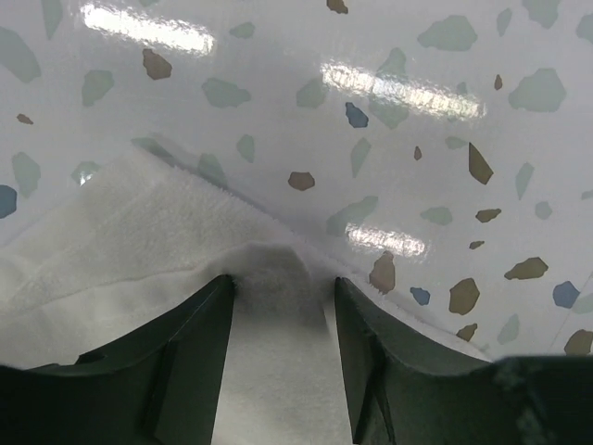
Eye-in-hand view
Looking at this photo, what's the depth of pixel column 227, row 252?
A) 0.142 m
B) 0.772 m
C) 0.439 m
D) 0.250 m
A) 0.142 m
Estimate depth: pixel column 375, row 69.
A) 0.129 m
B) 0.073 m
A) 0.129 m
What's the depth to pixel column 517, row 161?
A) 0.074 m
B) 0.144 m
B) 0.144 m
